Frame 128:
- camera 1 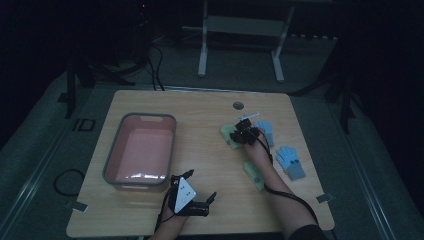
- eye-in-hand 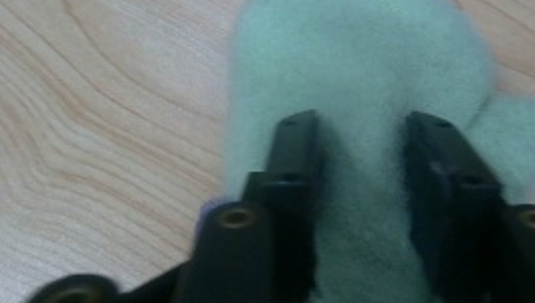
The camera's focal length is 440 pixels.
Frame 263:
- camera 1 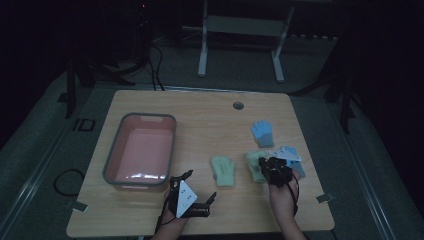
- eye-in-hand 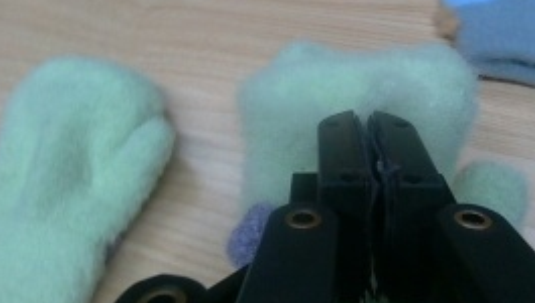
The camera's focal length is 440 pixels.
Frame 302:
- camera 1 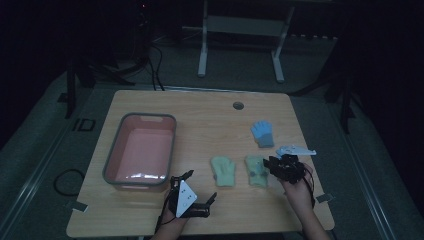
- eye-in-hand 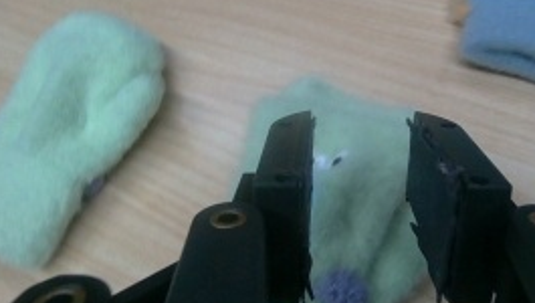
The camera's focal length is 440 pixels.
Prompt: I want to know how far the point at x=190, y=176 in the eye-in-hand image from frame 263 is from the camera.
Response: 7.6 inches

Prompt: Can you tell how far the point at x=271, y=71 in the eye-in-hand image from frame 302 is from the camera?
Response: 8.2 inches

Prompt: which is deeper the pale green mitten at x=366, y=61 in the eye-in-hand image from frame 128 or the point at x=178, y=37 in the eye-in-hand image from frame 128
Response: the point at x=178, y=37 in the eye-in-hand image from frame 128

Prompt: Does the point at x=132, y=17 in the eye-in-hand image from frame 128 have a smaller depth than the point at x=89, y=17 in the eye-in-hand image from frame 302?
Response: yes

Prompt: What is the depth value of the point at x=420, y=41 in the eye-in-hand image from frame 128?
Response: 3.6 inches

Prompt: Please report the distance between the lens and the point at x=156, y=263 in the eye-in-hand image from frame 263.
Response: 6.9 inches

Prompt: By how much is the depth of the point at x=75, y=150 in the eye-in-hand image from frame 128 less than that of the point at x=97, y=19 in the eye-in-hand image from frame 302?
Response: 3.2 inches

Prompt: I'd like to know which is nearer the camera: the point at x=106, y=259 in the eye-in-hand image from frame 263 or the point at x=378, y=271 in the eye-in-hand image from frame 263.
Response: the point at x=378, y=271 in the eye-in-hand image from frame 263

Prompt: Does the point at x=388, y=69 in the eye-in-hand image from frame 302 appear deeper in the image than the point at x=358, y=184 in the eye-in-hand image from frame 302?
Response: yes

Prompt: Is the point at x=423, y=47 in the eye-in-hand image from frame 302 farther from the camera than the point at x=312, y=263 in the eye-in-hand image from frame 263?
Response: yes

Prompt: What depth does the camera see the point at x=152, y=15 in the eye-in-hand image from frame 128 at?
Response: 5.6 inches

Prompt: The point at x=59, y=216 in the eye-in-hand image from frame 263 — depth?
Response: 6.6 inches

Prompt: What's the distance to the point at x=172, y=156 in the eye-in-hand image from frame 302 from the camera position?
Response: 7.8 inches

